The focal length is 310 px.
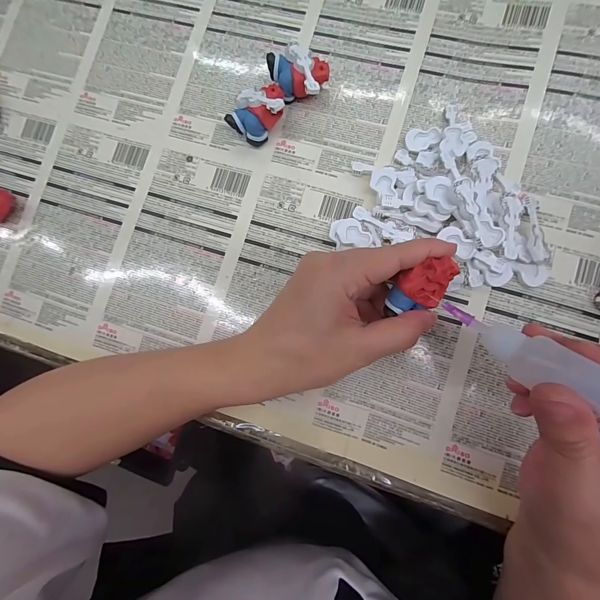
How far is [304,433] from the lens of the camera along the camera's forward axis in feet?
0.767

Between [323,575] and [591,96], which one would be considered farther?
[591,96]

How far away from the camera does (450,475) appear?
0.722 feet

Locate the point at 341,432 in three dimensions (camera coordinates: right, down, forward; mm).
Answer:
(31, 98, 233)

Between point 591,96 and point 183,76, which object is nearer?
point 591,96

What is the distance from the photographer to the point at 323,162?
0.257 m

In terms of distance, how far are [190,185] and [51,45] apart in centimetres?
20.5

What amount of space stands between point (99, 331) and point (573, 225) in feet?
1.225

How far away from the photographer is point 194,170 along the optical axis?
0.269 m

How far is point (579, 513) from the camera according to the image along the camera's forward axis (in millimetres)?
128

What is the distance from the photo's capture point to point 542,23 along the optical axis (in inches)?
9.68

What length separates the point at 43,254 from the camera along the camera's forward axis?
275 mm

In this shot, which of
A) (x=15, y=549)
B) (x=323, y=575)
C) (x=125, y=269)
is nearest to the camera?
(x=15, y=549)

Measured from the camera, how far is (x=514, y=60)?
0.247 metres

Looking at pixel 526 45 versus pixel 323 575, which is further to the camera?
pixel 526 45

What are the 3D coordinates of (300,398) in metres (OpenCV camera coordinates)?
(0.000, 0.074, 0.238)

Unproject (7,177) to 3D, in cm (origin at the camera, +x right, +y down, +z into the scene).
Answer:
(-26.7, -11.2, 28.8)

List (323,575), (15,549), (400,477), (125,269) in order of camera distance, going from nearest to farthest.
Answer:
(15,549)
(323,575)
(400,477)
(125,269)

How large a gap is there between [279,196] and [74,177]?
0.187m

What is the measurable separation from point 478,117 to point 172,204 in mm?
256

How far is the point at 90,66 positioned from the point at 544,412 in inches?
16.82

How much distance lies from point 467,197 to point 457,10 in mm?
171

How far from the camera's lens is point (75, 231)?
0.893ft
